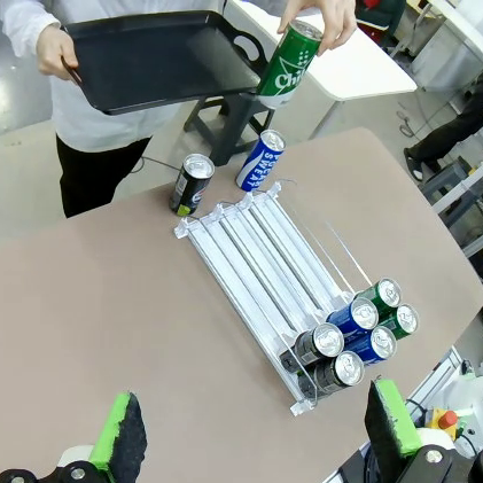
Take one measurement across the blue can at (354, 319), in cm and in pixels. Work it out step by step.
Actual span ~ 6.5 cm
Edges: (340, 329), (375, 306)
Span in the image = sqrt((375 - 340)**2 + (329 - 306)**2) = 42 px
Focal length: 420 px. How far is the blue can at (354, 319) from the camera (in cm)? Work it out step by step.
Distance = focal length * actual span / span in the image = 420 * 6.5 / 42 = 65.0 cm
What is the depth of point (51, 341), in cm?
57.5
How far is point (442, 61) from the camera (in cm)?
310.6
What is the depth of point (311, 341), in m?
0.586
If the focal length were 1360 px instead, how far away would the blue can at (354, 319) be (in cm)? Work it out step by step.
Distance = focal length * actual span / span in the image = 1360 * 6.5 / 42 = 210.5 cm
